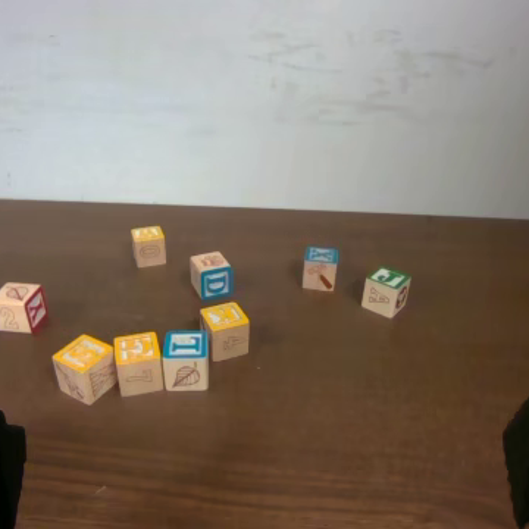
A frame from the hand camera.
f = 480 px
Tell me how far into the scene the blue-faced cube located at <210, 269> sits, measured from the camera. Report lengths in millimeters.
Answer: 435 millimetres.
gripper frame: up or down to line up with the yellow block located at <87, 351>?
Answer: For pointing at the yellow block located at <87, 351>, the required vertical shift in gripper coordinates is down.
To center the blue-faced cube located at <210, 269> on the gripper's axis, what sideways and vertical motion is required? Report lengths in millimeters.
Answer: You'd move 32 millimetres to the left and 115 millimetres down.
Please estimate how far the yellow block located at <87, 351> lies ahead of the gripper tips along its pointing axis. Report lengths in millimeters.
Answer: About 203 millimetres, forward only.
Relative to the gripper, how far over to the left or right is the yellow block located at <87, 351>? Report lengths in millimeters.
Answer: 110 millimetres to the left.
